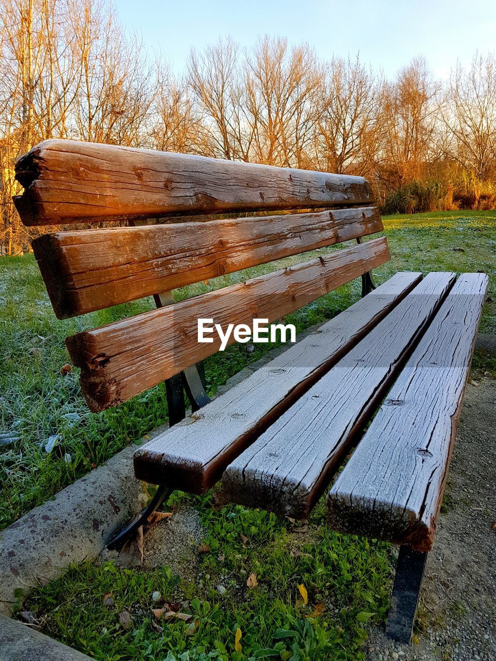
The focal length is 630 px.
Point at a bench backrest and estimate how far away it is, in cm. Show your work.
Location: (181, 248)
Endpoints: (37, 262), (382, 227)
Size in pixels = √((382 - 37)² + (262 - 227)²) = 347 px
Actual size ≈ 100.2 cm
Depth = focal length · actual size / size in pixels = 630 · 100.2 / 347 = 181.9 cm
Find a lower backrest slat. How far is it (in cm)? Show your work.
Location: (177, 325)
Endpoints: (82, 375), (386, 245)
Size in pixels = √((386 - 82)² + (375 - 245)²) = 331 px
Actual size ≈ 96.6 cm
Depth = focal length · actual size / size in pixels = 630 · 96.6 / 331 = 183.9 cm
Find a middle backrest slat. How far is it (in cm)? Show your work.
Location: (181, 254)
Endpoints: (43, 278), (379, 220)
Size in pixels = √((379 - 43)² + (278 - 220)²) = 341 px
Actual size ≈ 98.2 cm
Depth = focal length · actual size / size in pixels = 630 · 98.2 / 341 = 181.4 cm
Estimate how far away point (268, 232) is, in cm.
240.3
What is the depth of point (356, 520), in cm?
129.6
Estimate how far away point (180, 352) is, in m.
1.853
